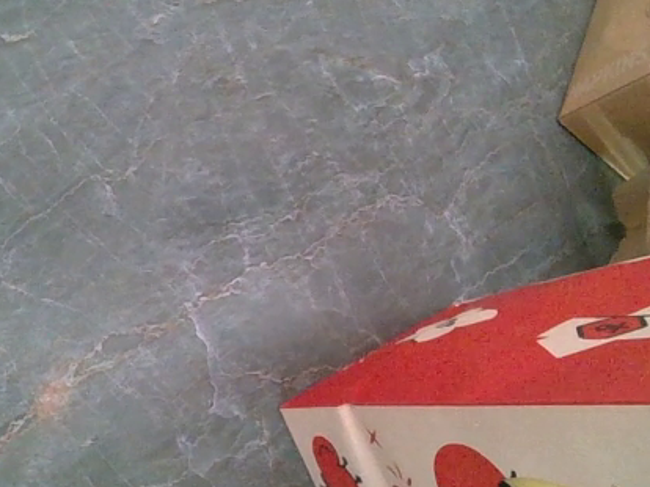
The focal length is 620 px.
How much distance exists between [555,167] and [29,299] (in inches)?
11.52

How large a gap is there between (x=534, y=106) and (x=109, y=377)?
285mm

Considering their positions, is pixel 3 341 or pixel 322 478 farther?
pixel 322 478

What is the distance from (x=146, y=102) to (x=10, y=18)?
0.202ft

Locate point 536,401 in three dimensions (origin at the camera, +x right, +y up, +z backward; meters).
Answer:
(0.045, -0.034, -0.135)

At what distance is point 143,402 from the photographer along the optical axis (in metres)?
0.225

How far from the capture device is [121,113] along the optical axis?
9.86 inches

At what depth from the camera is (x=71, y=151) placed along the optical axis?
23.6cm

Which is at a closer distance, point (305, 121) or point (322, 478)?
point (322, 478)

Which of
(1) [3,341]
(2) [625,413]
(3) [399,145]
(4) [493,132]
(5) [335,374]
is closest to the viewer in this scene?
(2) [625,413]

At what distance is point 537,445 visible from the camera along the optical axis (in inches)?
5.37

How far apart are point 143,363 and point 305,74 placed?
6.20 inches

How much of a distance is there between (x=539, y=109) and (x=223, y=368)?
24.6 centimetres

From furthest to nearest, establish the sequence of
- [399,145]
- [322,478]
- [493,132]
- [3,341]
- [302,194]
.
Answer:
[493,132] → [399,145] → [302,194] → [322,478] → [3,341]

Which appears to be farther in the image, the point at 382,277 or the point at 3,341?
the point at 382,277

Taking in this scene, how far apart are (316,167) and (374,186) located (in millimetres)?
32

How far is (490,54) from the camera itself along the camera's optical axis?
37.0cm

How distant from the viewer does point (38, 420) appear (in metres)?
0.205

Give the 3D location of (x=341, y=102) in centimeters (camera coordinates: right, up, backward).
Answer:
(0.7, 6.8, -30.8)

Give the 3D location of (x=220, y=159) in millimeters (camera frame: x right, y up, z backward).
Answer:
(-46, 36, -268)

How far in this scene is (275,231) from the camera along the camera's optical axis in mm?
272

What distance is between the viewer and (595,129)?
37.5cm

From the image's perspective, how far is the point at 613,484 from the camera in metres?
0.124
